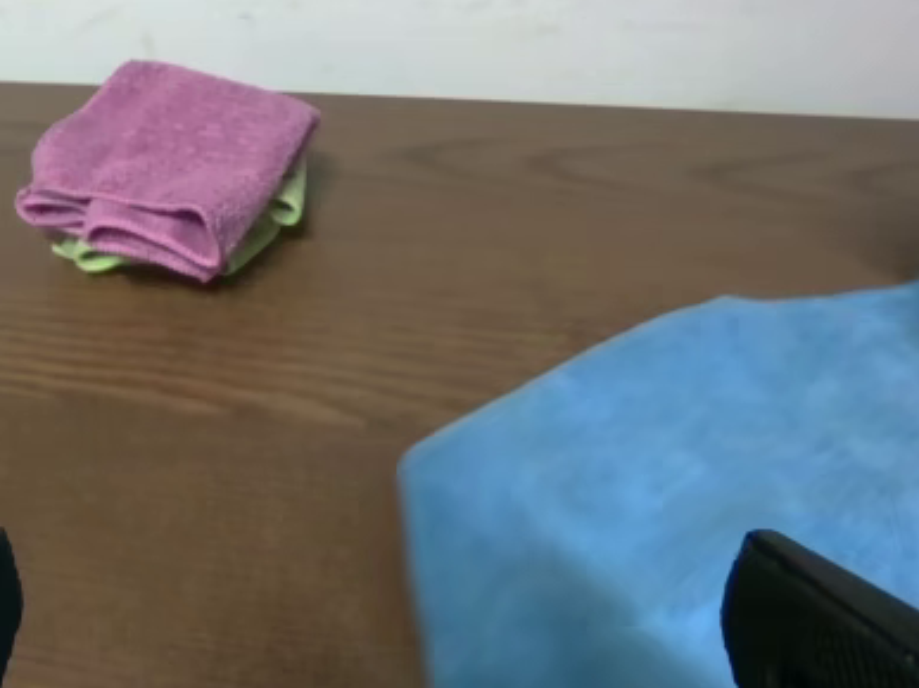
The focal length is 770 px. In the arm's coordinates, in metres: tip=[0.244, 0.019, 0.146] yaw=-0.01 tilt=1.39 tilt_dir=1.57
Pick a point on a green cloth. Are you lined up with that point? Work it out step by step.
Green cloth: at (288, 207)
Spot straight below the gripper: below the picture
Offset right in the picture ~ -0.043 m
Offset up in the picture ~ 0.310 m
Picture right, in the arm's axes = (cos(yaw), sin(yaw)) = (cos(-0.01), sin(-0.01)) = (1.000, -0.010)
Picture up, in the arm's axes = (-sin(yaw), cos(yaw)) = (0.010, 1.000)
Move = offset right * picture right + offset up * picture up = -0.043 * (1.000, -0.010) + 0.310 * (0.010, 1.000) = (-0.040, 0.310) m
Target = tip + move = (0.244, 0.019) + (-0.040, 0.310) = (0.204, 0.329) m
Distance to move = sqrt((-0.040)**2 + 0.310**2) = 0.313 m
Lined up (within 0.02 m)? 0.313 >= 0.02, so no
